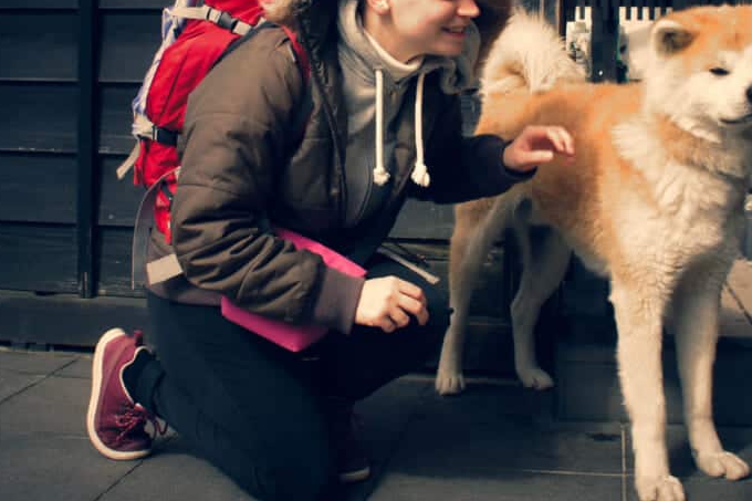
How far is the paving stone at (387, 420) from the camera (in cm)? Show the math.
Endpoints: (423, 375), (369, 460)
Physical size ≈ 32.2 cm
Apparent size = √((423 − 369)² + (460 − 375)²) = 101 px
Focal length ≈ 980 px
Distance from the camera = focal length × physical size / apparent size = 980 × 32.2 / 101 = 312.4 cm
